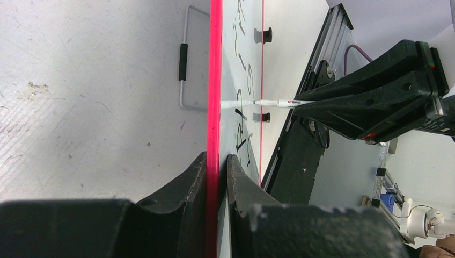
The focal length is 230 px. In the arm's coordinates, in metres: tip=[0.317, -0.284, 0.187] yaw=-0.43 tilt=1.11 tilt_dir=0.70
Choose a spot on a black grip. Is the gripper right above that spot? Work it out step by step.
Black grip: pixel (184, 45)
Spot straight below the gripper: (130, 151)
Error right in the image: about 0.068 m
Error up in the image: about 0.151 m
Image right, in the arm's axes = (cos(yaw), sin(yaw)) = (cos(-0.43), sin(-0.43)) = (0.909, -0.417)
Image up, in the arm's axes = (-sin(yaw), cos(yaw)) = (0.417, 0.909)
Move = error right * image right + error up * image up = 0.068 * (0.909, -0.417) + 0.151 * (0.417, 0.909) = (0.125, 0.109) m
Goal = tip + move = (0.317, -0.284) + (0.125, 0.109) = (0.442, -0.175) m
Distance to move = sqrt(0.125^2 + 0.109^2) = 0.166 m
Lined up (within 0.02 m)? 0.166 >= 0.02, so no
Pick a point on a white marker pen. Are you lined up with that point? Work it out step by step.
White marker pen: pixel (285, 104)
Spot straight below the gripper: (130, 151)
Error right in the image: about 0.137 m
Error up in the image: about 0.057 m
Image right, in the arm's axes = (cos(yaw), sin(yaw)) = (cos(-0.43), sin(-0.43)) = (0.909, -0.417)
Image up, in the arm's axes = (-sin(yaw), cos(yaw)) = (0.417, 0.909)
Move = error right * image right + error up * image up = 0.137 * (0.909, -0.417) + 0.057 * (0.417, 0.909) = (0.148, -0.005) m
Goal = tip + move = (0.317, -0.284) + (0.148, -0.005) = (0.465, -0.289) m
Distance to move = sqrt(0.148^2 + (-0.005)^2) = 0.148 m
Lined up (within 0.02 m)? 0.148 >= 0.02, so no
